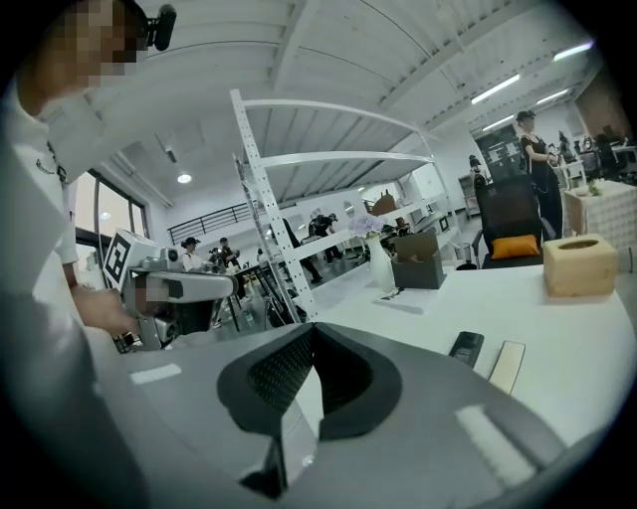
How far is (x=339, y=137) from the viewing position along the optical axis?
1234 millimetres

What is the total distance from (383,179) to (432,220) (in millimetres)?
741

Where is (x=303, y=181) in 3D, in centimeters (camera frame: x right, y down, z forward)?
(-8.8, -47.2, 99.0)

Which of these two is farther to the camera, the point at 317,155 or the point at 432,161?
the point at 432,161

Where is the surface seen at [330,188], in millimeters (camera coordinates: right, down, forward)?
(145, -591, 1392)

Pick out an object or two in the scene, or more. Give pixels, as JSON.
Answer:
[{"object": "pale bar", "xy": [506, 366]}, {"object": "dark remote control", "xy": [466, 348]}]

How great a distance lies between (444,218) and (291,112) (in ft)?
5.970

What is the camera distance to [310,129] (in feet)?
3.299

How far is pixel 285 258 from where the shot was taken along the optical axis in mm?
582

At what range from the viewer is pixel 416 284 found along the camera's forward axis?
0.433m

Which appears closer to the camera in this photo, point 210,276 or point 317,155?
point 210,276

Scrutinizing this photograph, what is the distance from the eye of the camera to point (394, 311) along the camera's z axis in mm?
393

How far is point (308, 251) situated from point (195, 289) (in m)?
0.499

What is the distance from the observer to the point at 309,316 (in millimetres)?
592

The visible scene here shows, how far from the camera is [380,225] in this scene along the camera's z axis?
52.0 centimetres

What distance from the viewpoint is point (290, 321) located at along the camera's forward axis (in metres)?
1.253

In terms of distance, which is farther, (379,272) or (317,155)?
(317,155)

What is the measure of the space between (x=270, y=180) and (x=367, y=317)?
820 mm
